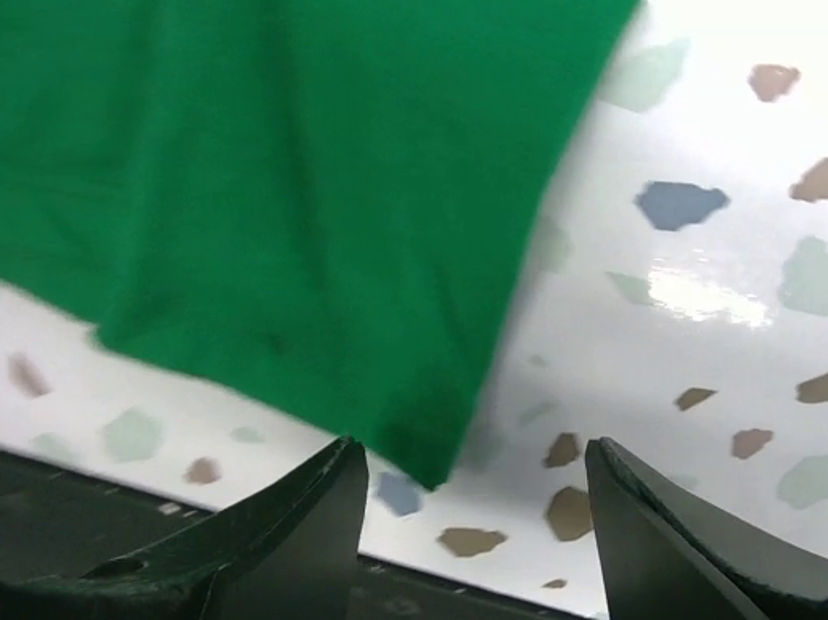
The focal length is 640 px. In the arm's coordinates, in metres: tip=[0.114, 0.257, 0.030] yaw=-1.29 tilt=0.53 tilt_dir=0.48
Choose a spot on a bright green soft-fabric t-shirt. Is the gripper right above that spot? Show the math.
Bright green soft-fabric t-shirt: at (277, 182)
Going straight down, the gripper lands at: (484, 417)
Gap right in the image ~ -0.044 m
Gap up in the image ~ 0.061 m
Image right, in the arm's axes = (cos(yaw), sin(yaw)) = (cos(-1.29), sin(-1.29)) = (0.277, -0.961)
Image up, in the arm's axes = (-sin(yaw), cos(yaw)) = (0.961, 0.277)
Move = gap right * image right + gap up * image up = -0.044 * (0.277, -0.961) + 0.061 * (0.961, 0.277) = (0.046, 0.059) m
Goal = tip + move = (0.114, 0.257) + (0.046, 0.059) = (0.160, 0.316) m
Distance to move = sqrt(0.046**2 + 0.059**2) = 0.075 m
Lined up (within 0.02 m)? 0.075 >= 0.02, so no
